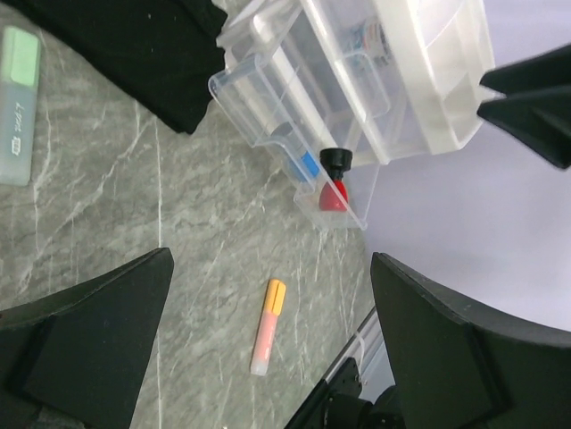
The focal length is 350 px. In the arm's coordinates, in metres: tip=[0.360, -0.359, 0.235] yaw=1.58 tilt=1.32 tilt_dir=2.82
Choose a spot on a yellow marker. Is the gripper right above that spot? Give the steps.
Yellow marker: at (277, 288)
Where the gripper would land: (67, 280)
Error right in the picture: about 0.245 m
Error up in the picture: about 0.010 m (as if seen from straight overhead; perspective puts the point's pixel below the landing spot)
Picture right, in the arm's axes = (cos(yaw), sin(yaw)) = (cos(1.58), sin(1.58)) = (-0.009, 1.000)
Picture up, in the arm's axes = (-sin(yaw), cos(yaw)) = (-1.000, -0.009)
Move = error right * picture right + error up * picture up = 0.245 * (-0.009, 1.000) + 0.010 * (-1.000, -0.009) = (-0.012, 0.245) m
Goal = tip + move = (0.360, -0.359) + (-0.012, 0.245) = (0.348, -0.114) m
Distance to move = sqrt((-0.012)^2 + 0.245^2) = 0.245 m
Lined up (within 0.02 m)? 0.245 >= 0.02, so no
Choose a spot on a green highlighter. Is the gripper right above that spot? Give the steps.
Green highlighter: at (20, 45)
Where the gripper would land: (67, 280)
Error right in the picture: about -0.068 m
Error up in the picture: about 0.164 m
Picture right, in the arm's axes = (cos(yaw), sin(yaw)) = (cos(1.58), sin(1.58)) = (-0.009, 1.000)
Picture up, in the arm's axes = (-sin(yaw), cos(yaw)) = (-1.000, -0.009)
Move = error right * picture right + error up * picture up = -0.068 * (-0.009, 1.000) + 0.164 * (-1.000, -0.009) = (-0.163, -0.069) m
Goal = tip + move = (0.360, -0.359) + (-0.163, -0.069) = (0.197, -0.428) m
Distance to move = sqrt((-0.163)^2 + (-0.069)^2) = 0.177 m
Lined up (within 0.02 m)? 0.177 >= 0.02, so no
